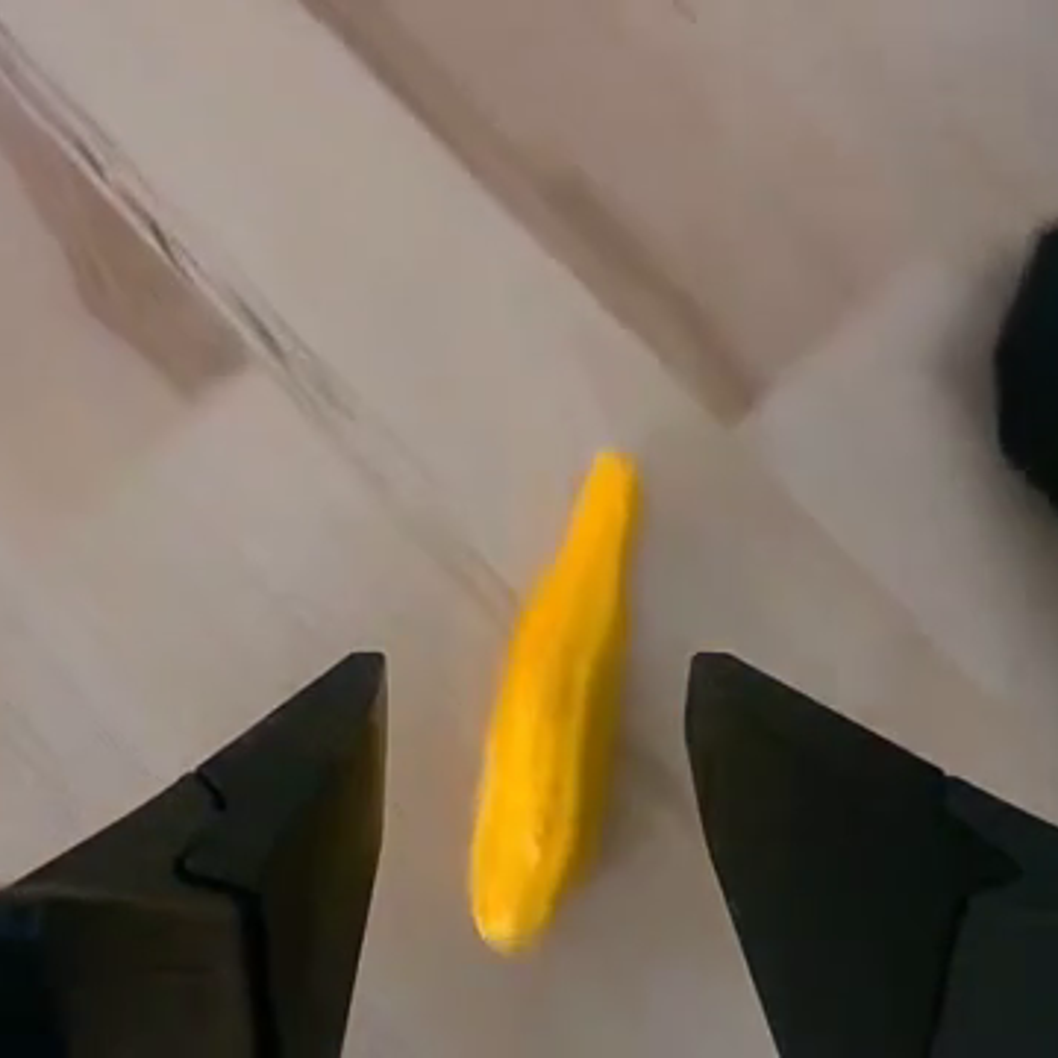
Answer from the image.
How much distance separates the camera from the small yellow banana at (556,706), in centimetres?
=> 12.3 centimetres
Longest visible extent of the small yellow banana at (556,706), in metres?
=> 0.067 metres
